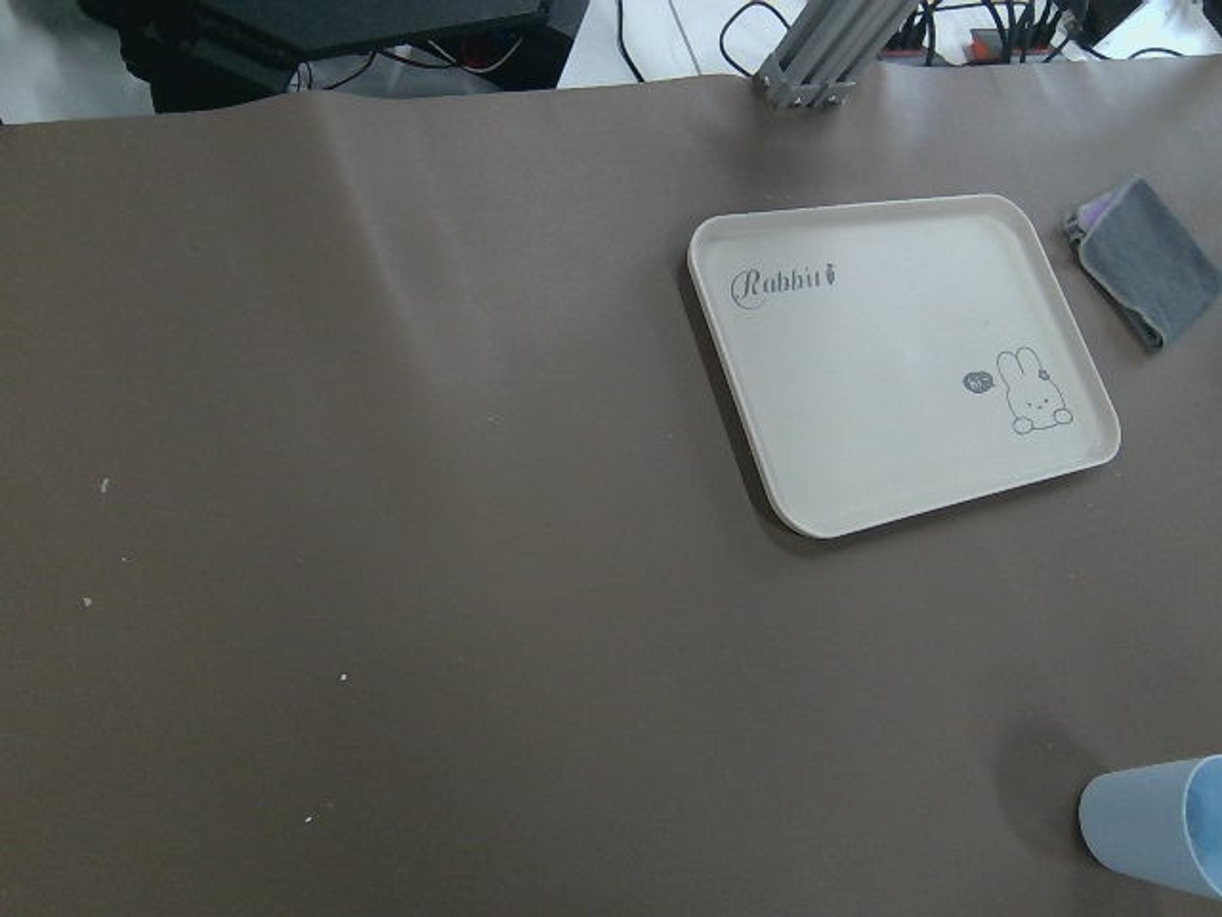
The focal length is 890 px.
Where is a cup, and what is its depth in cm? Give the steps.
Pixel: (1152, 820)
Endpoints: (1150, 767), (1150, 879)
Apparent size = 879 - 767 = 112 px
True size ≈ 6.1 cm
Distance = focal length × true size / apparent size = 890 × 6.1 / 112 = 48.5 cm
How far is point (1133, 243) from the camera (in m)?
0.73
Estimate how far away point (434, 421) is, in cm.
48.4
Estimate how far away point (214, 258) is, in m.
0.47
